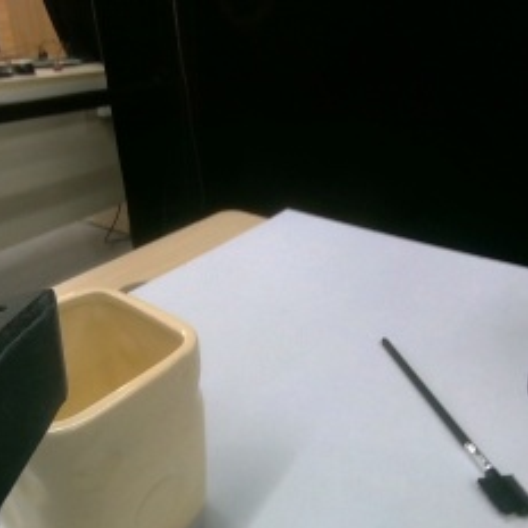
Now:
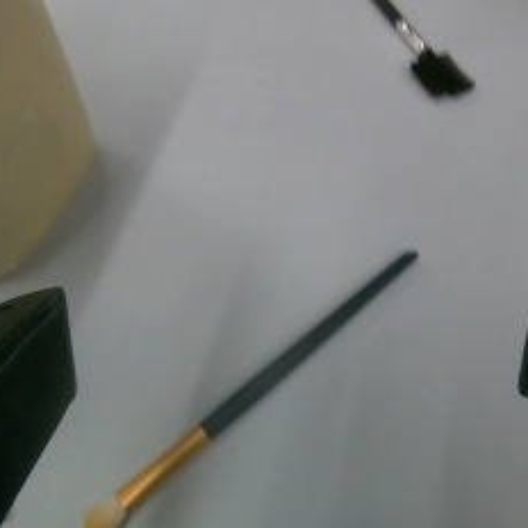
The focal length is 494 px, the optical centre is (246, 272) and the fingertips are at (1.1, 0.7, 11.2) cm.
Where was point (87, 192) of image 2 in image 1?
out of view
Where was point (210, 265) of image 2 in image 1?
out of view
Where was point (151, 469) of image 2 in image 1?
out of view
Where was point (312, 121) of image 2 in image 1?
[387, 517]
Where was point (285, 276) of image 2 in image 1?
out of view
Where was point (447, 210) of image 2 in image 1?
out of view
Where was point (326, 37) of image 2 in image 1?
[403, 447]
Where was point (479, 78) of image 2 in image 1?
out of view
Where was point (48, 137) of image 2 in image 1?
[176, 487]
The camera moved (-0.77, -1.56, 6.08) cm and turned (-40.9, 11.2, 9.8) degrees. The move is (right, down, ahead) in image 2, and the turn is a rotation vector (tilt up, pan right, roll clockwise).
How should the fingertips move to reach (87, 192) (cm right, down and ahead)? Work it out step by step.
Match in image 1: out of view, so can't triangulate
Depth ≈ 20.9 cm
Right of the camera = (x - centre x) · depth / focal length = (87 - 246) · 20.9 / 494 = -6.7 cm
Down from the camera = (y - centre y) · depth / focal length = (192 - 272) · 20.9 / 494 = -3.4 cm
Offset = (right, down, depth) - fingertips = (-6.7, -3.4, 20.9) - (1.1, 0.7, 11.2) = (-7.8, -4.1, 9.7) cm
Is that point where the fingertips would close? no
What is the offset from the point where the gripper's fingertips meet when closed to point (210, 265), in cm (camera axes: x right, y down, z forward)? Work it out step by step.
Match in image 1: out of view, so can't triangulate
Depth ≈ 20.0 cm
Right of the camera = (x - centre x) · depth / focal length = (210 - 246) · 20.0 / 494 = -1.5 cm
Down from the camera = (y - centre y) · depth / focal length = (265 - 272) · 20.0 / 494 = -0.3 cm
Offset = (right, down, depth) - fingertips = (-1.5, -0.3, 20.0) - (1.1, 0.7, 11.2) = (-2.6, -1.0, 8.8) cm
Is that point where the fingertips would close? no
